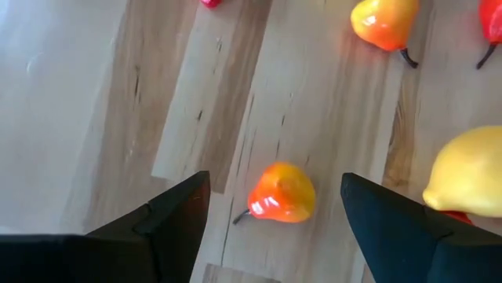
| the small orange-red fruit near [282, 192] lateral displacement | right: 4 mm |
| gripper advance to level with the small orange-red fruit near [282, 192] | 10 mm |
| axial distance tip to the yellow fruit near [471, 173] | 8 mm |
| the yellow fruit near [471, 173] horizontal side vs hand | right |
